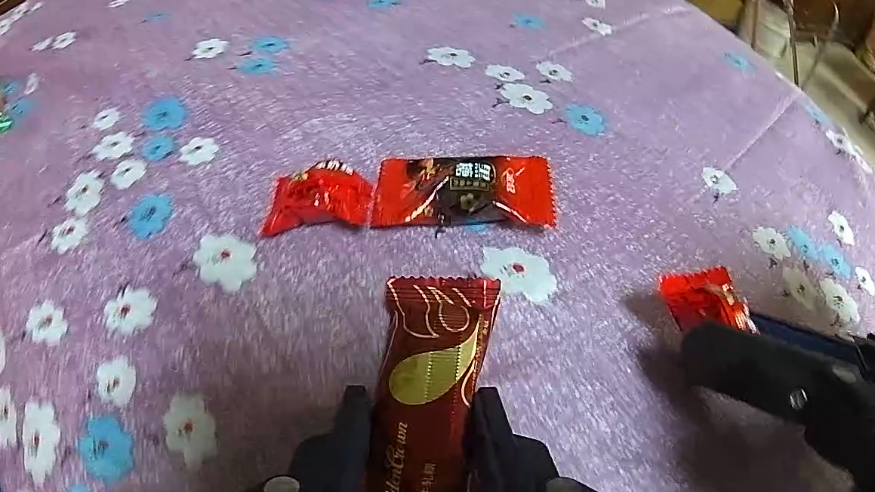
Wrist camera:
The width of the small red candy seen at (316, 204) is twenty-one millimetres.
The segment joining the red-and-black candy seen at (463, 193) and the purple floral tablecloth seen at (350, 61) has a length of one hundred twenty-three millimetres.
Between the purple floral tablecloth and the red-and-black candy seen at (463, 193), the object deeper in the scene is the purple floral tablecloth.
